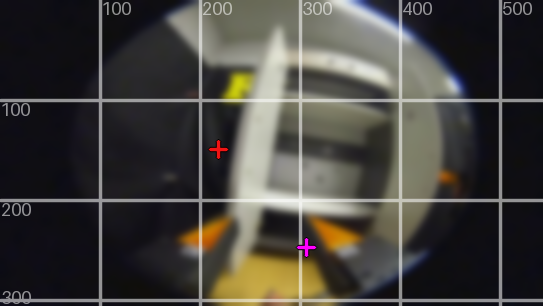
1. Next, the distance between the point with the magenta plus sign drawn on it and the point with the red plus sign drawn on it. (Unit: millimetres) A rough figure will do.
Roughly 890 mm.
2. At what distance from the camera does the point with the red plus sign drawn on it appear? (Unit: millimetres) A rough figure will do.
About 951 mm.
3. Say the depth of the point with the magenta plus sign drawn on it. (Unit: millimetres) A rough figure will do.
That's 415 mm.
